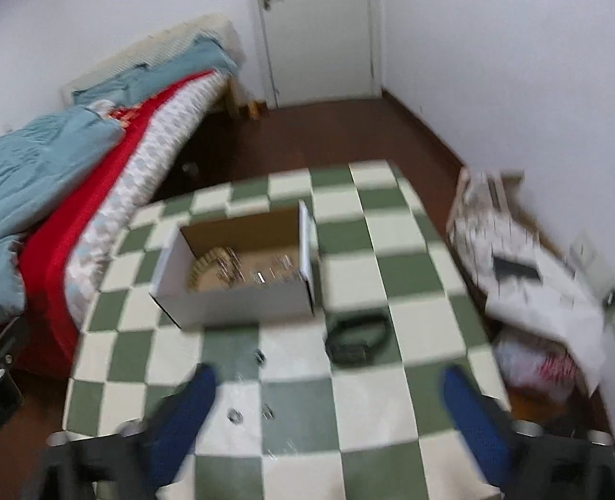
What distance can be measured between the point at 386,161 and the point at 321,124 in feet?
2.14

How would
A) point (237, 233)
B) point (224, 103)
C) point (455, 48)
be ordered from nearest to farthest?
point (237, 233), point (455, 48), point (224, 103)

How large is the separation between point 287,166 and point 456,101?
90.6 cm

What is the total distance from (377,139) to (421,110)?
14.50 inches

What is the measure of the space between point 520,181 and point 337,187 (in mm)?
661

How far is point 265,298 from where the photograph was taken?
1.007 ft

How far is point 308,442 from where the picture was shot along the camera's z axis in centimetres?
23.6

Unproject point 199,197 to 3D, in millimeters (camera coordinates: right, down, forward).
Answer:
(-214, -107, 553)

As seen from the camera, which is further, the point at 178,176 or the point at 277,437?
the point at 178,176

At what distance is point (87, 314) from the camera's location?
38.6 cm

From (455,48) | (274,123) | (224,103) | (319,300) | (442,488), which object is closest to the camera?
(442,488)

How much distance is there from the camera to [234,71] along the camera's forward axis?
1.73 metres

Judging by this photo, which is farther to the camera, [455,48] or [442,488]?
[455,48]

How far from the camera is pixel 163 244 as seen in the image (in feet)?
1.54

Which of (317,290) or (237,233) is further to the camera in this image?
(237,233)

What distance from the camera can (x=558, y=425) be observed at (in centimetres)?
46.7

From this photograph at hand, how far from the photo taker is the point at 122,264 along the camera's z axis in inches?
17.84

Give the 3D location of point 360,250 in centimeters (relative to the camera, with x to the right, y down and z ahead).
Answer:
(7.2, 0.0, 39.8)

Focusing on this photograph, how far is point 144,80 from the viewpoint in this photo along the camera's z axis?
154.8 centimetres

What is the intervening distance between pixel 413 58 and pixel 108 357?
6.453 ft

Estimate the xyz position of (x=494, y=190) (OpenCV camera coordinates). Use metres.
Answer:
(0.544, -0.192, 0.732)

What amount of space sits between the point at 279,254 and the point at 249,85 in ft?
7.08

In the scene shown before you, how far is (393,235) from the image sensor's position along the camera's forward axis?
0.41 metres
